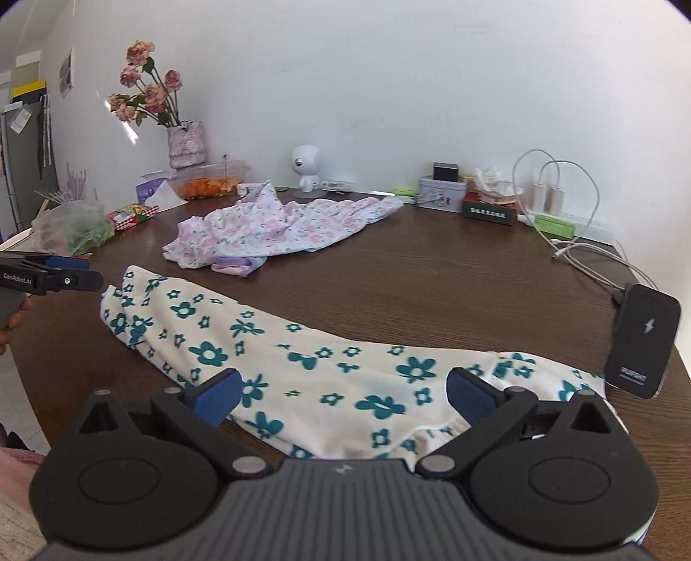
Is the surface at 428,250 nearer to the camera than the teal-flowered trousers near 302,367, or the other way round?
A. the teal-flowered trousers near 302,367
B. the surface at 428,250

A

How far would I have to move to get from the teal-flowered trousers near 302,367 to the surface at 204,411 in a straight line?
A. 15.0 cm
B. 8.0 cm

A

Which is the far one, the surface at 472,200 or the surface at 357,537?
A. the surface at 472,200
B. the surface at 357,537

A

